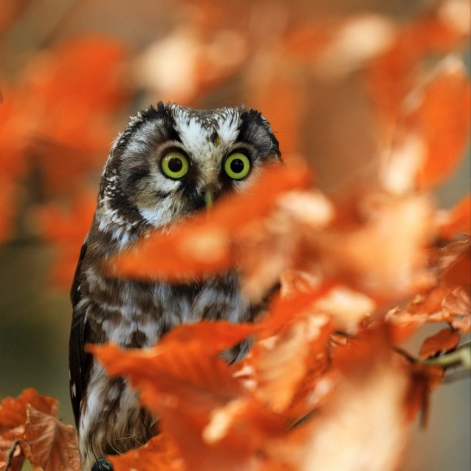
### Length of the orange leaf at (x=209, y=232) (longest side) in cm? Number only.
8.0

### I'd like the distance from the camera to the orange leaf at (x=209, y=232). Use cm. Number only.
42.6

